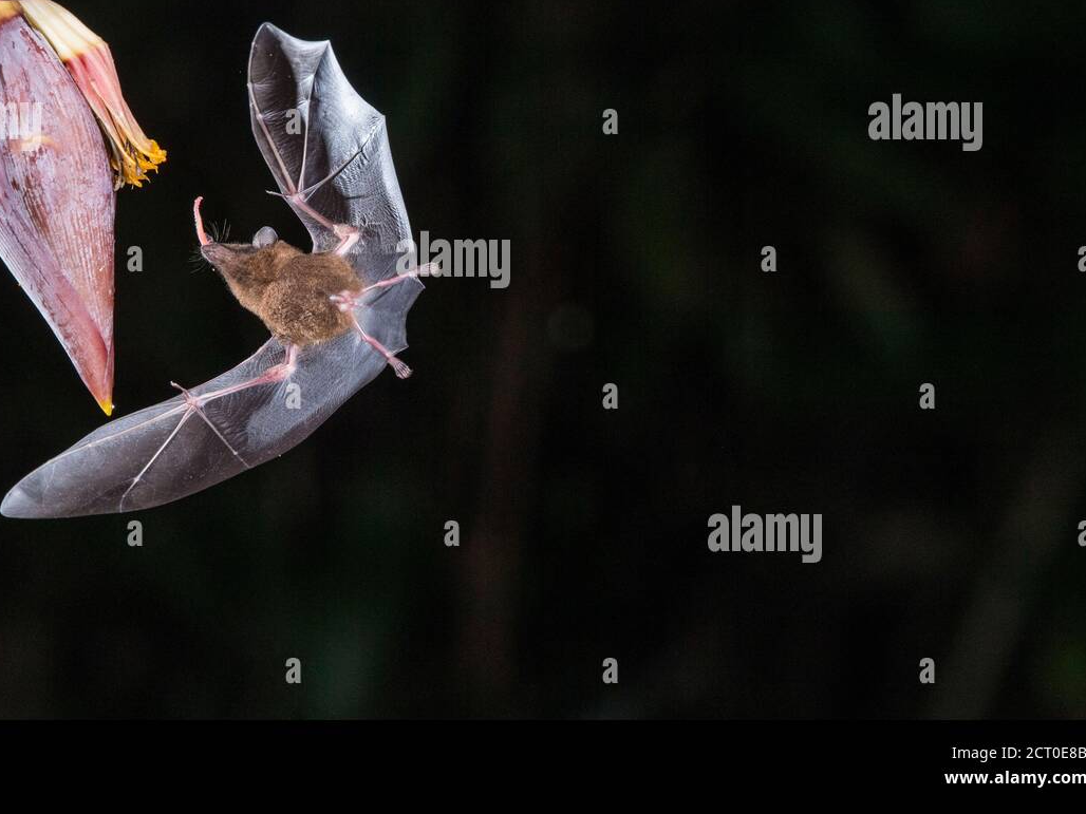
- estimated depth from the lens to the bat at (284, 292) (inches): 27.2
